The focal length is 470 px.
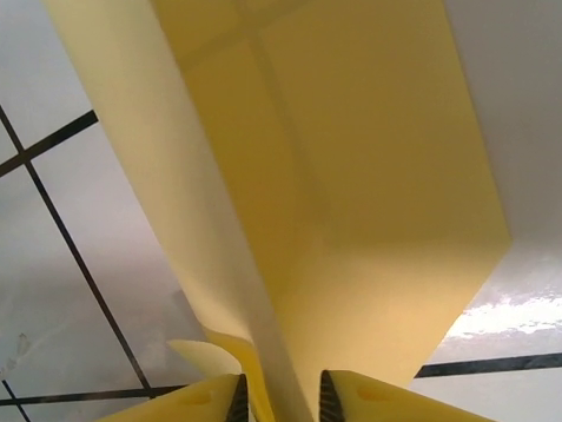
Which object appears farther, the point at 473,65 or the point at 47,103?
the point at 47,103

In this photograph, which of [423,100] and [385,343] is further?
[385,343]

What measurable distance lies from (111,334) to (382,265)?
0.11m

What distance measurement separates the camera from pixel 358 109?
0.11m

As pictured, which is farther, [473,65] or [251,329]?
[251,329]

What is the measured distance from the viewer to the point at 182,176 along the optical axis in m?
0.14

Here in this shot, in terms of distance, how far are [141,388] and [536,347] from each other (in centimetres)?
14.2

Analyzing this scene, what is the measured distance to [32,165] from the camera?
162mm

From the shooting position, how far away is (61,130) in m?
0.15

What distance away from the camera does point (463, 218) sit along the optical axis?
0.11m

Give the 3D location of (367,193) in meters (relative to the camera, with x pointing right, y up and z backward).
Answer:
(0.021, 0.004, -0.114)

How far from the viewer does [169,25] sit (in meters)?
0.12

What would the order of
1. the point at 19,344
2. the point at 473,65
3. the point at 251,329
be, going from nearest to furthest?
the point at 473,65 < the point at 251,329 < the point at 19,344

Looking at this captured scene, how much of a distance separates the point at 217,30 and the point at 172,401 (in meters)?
0.09

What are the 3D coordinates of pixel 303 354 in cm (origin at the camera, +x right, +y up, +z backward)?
(0.7, -4.3, -13.9)

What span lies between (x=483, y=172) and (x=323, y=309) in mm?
56

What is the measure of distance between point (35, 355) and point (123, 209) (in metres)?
0.10

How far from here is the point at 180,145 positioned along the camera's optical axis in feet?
0.43

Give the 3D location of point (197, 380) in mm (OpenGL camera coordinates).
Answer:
(-30, -61, -166)

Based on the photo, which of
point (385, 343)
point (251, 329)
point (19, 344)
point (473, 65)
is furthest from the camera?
point (19, 344)

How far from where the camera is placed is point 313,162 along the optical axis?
0.12 metres

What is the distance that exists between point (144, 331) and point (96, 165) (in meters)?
0.06

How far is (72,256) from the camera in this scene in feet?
0.56
